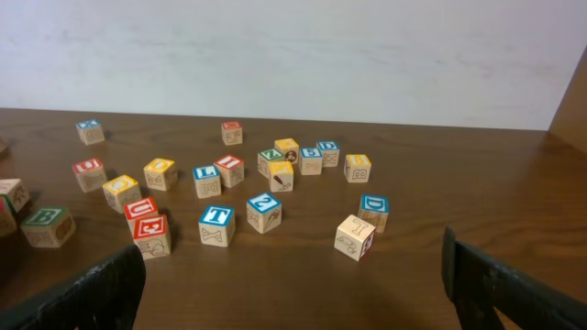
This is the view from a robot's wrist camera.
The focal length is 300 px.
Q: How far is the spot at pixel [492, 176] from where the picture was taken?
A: about 47.1cm
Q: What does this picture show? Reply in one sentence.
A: Many small colourful alphabet blocks are scattered on a dark brown wooden surface in front of a pale wall, with dark gripper fingers at the lower edges.
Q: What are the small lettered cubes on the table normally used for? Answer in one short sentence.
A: They are toy blocks used by children for stacking and learning letters.
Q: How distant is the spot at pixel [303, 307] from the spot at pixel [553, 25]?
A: about 67.3cm
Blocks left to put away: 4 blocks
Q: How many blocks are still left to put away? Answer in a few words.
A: 4 blocks
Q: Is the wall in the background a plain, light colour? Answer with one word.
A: Yes
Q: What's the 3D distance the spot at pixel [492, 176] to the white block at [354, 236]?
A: about 31.3cm
